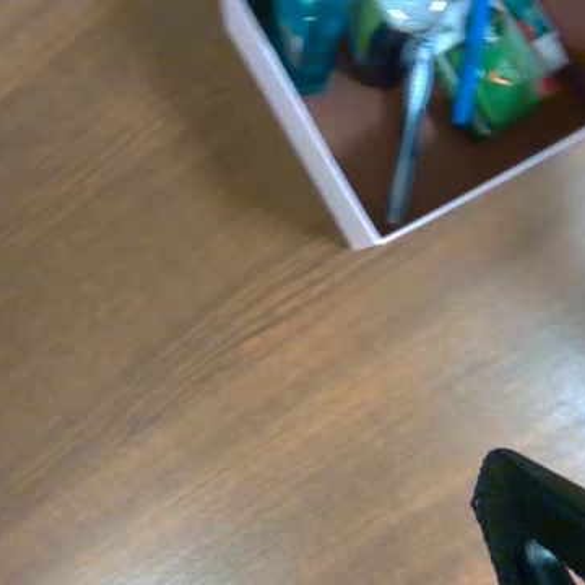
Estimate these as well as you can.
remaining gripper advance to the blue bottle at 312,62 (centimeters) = 29
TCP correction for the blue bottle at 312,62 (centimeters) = right: 5, up: 6
